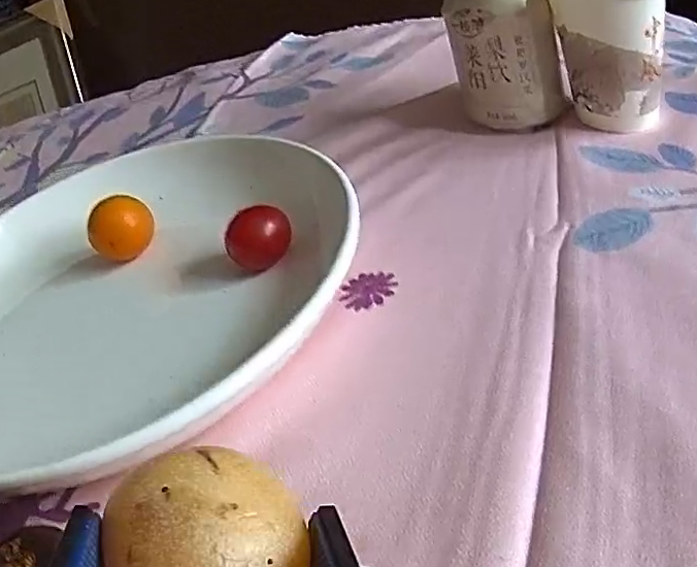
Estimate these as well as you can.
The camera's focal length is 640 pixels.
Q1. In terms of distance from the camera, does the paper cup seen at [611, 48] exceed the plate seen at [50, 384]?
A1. Yes

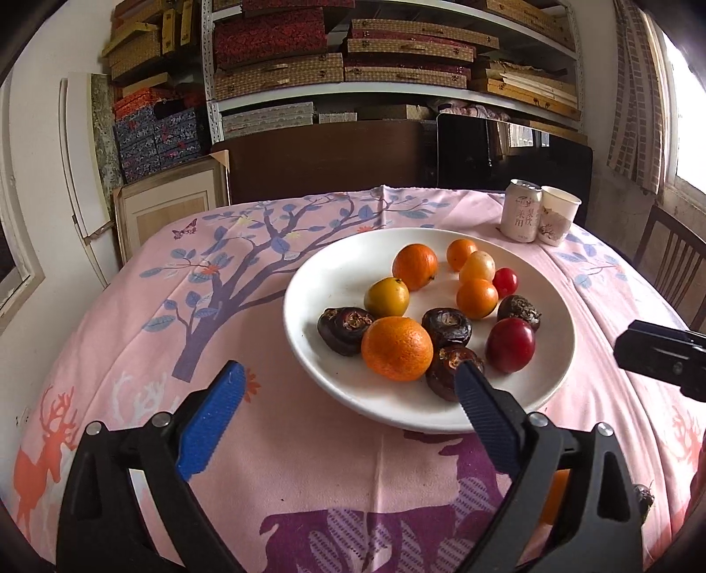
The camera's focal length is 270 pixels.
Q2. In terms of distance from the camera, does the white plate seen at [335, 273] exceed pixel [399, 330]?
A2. Yes

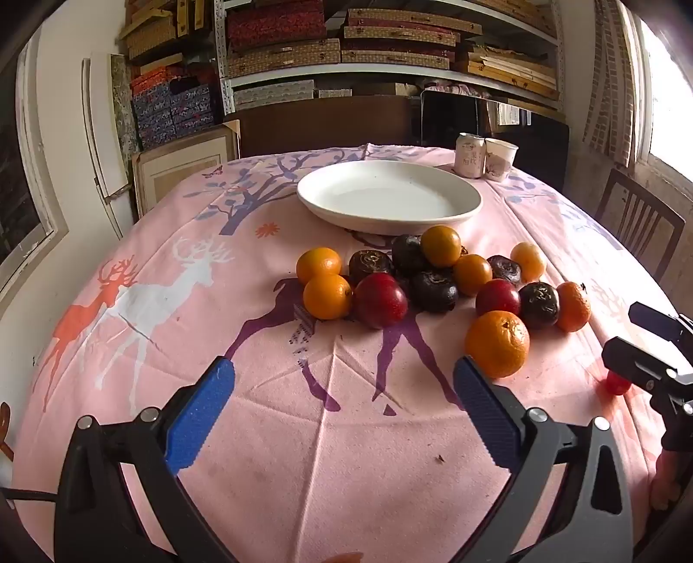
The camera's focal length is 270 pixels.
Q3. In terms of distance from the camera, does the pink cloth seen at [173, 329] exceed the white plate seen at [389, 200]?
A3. No

